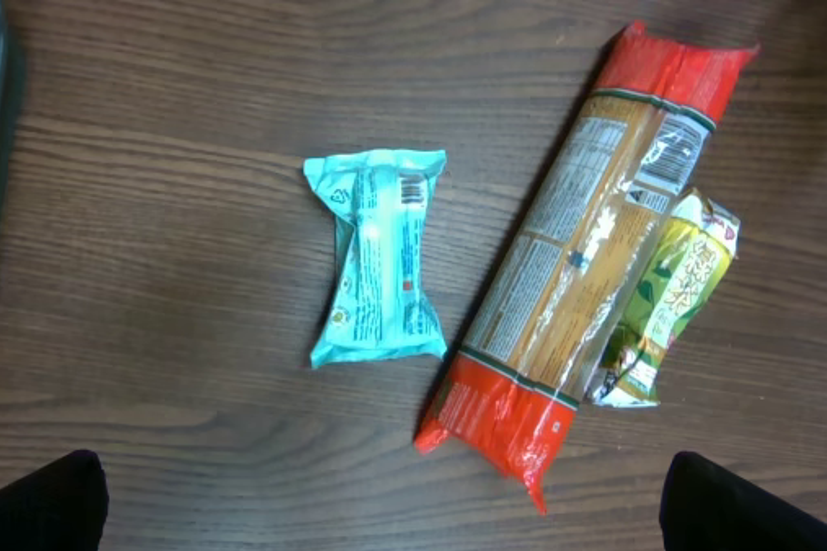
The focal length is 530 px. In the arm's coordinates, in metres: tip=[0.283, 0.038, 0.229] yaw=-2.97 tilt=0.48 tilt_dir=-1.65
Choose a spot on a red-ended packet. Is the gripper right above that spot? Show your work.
Red-ended packet: at (581, 246)
Going straight down, the gripper lands at: (325, 354)
Offset right in the picture ≈ 0.145 m
Offset up in the picture ≈ 0.063 m
Picture right, in the arm's axes = (cos(yaw), sin(yaw)) = (cos(-2.97), sin(-2.97)) = (-0.985, -0.171)
Picture up, in the arm's axes = (-sin(yaw), cos(yaw)) = (0.171, -0.985)
Move = offset right × picture right + offset up × picture up = 0.145 × (-0.985, -0.171) + 0.063 × (0.171, -0.985) = (-0.132, -0.087) m
New position = tip + move = (0.283, 0.038) + (-0.132, -0.087) = (0.151, -0.049) m
Length of the move = √((-0.132)² + (-0.087)²) = 0.158 m
Lined up (within 0.02 m)? 0.158 ≥ 0.02, so no
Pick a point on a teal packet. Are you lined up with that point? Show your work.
Teal packet: at (375, 185)
Going straight down, the gripper lands at: (325, 354)
Offset right in the picture ≈ 0.027 m
Offset up in the picture ≈ 0.097 m
Picture right, in the arm's axes = (cos(yaw), sin(yaw)) = (cos(-2.97), sin(-2.97)) = (-0.985, -0.171)
Picture up, in the arm's axes = (-sin(yaw), cos(yaw)) = (0.171, -0.985)
Move = offset right × picture right + offset up × picture up = 0.027 × (-0.985, -0.171) + 0.097 × (0.171, -0.985) = (-0.010, -0.100) m
New position = tip + move = (0.283, 0.038) + (-0.010, -0.100) = (0.273, -0.062) m
Length of the move = √((-0.010)² + (-0.100)²) = 0.100 m
Lined up (within 0.02 m)? 0.100 ≥ 0.02, so no
